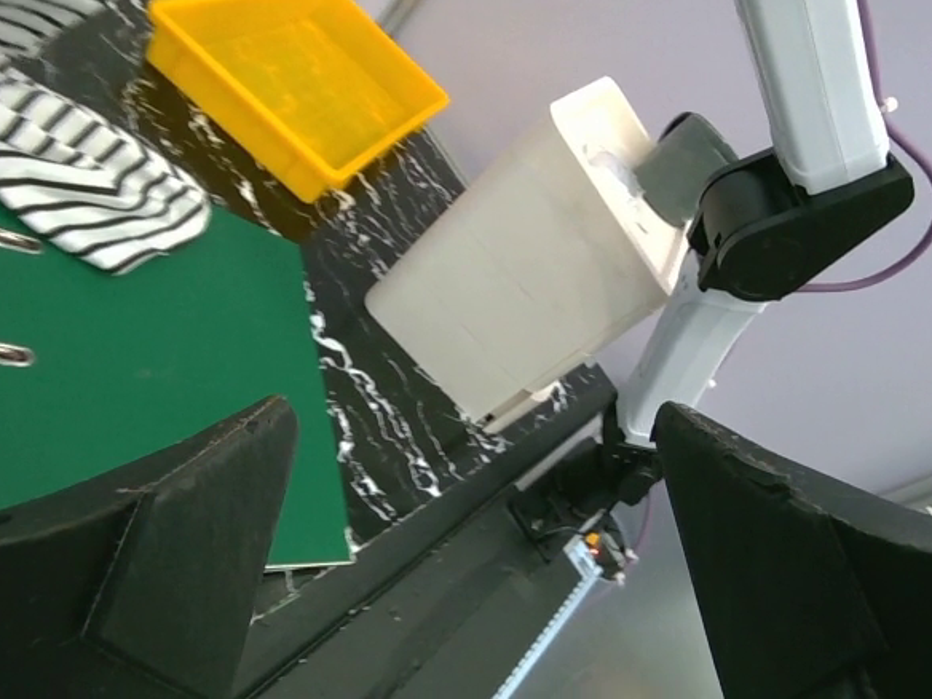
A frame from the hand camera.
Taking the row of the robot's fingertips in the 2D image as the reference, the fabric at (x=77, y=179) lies above it.
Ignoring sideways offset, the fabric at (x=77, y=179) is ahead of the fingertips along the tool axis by 24.6 centimetres.
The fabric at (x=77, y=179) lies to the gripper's left.
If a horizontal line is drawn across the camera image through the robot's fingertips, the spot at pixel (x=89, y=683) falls below it.
